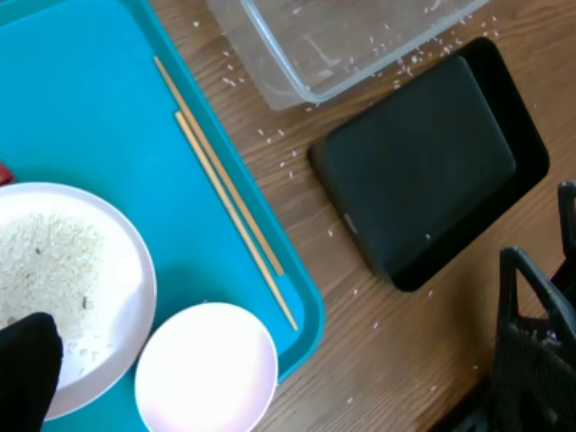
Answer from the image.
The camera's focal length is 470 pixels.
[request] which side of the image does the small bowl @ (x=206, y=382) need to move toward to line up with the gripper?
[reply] Right.
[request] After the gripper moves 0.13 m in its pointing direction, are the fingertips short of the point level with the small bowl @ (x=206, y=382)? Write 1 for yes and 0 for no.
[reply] 1
